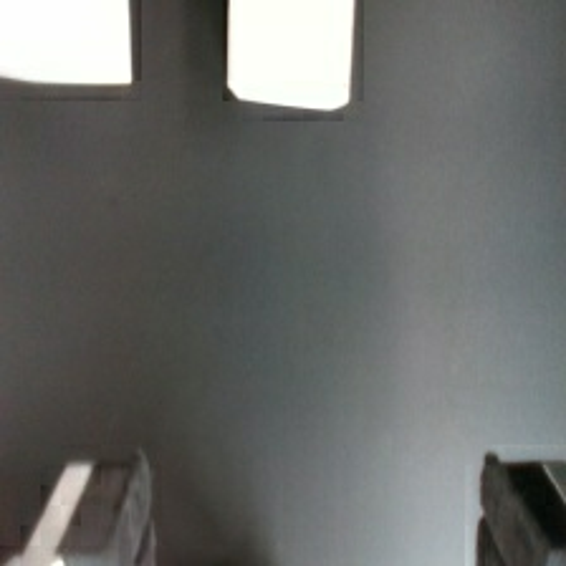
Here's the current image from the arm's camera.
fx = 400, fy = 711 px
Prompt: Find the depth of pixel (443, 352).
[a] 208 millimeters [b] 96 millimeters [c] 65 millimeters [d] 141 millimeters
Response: d

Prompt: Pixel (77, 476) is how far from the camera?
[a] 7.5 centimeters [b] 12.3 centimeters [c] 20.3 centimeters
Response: a

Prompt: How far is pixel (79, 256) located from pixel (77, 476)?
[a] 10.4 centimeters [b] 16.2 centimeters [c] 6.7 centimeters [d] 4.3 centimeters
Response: c

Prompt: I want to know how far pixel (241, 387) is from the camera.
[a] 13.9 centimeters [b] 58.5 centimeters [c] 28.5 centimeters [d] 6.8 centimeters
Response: a

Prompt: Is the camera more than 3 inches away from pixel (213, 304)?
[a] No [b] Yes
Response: b

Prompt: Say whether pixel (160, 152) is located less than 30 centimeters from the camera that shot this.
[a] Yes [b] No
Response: a

